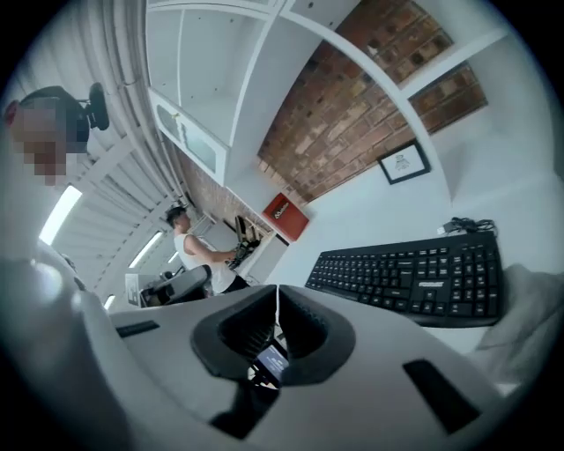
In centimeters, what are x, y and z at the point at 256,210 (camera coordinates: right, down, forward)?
(-13.8, -6.1, 73.0)

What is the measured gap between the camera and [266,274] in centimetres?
125.0

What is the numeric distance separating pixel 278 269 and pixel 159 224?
3.835 metres

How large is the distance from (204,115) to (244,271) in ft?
4.104

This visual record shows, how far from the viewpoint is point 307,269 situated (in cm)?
46.4

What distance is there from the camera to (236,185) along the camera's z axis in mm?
713

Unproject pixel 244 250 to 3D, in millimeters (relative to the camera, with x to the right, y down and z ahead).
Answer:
(-486, 398, 1730)

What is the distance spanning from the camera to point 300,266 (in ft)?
1.715

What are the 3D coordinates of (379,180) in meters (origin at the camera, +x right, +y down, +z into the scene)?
(0.381, -0.158, 0.434)

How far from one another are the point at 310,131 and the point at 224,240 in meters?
2.538

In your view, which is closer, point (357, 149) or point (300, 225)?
point (357, 149)

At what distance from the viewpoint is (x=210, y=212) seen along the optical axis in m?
3.054

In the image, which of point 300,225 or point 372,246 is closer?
point 372,246

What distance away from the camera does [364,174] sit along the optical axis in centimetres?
46.5

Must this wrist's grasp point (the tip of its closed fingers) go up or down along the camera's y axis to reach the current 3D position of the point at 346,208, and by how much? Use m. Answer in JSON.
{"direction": "up", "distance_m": 0.109}

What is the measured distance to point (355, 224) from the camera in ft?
1.413

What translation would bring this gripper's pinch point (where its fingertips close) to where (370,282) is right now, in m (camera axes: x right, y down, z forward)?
(0.190, 0.072, 0.121)

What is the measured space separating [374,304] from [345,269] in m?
0.121

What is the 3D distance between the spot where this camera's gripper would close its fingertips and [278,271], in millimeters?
567

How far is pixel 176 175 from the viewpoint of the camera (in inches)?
75.76

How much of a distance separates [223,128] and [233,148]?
0.106 metres

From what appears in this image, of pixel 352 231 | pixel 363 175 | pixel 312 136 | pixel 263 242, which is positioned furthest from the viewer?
pixel 263 242

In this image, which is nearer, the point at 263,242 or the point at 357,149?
the point at 357,149

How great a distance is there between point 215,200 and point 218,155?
5.935 feet

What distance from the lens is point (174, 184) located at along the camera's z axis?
6.539 feet

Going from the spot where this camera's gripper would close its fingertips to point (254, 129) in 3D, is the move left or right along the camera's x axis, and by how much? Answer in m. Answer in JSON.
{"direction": "left", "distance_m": 0.096}

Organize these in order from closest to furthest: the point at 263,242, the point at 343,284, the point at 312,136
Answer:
the point at 343,284 < the point at 312,136 < the point at 263,242
